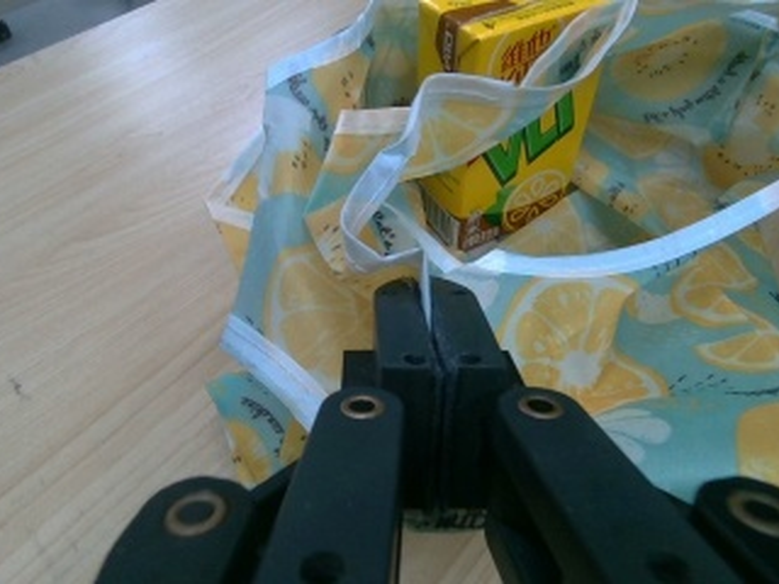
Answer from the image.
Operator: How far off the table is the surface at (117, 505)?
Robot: 0.0 cm.
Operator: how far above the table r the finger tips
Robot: 10.0 cm.
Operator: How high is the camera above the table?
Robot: 19.4 cm.
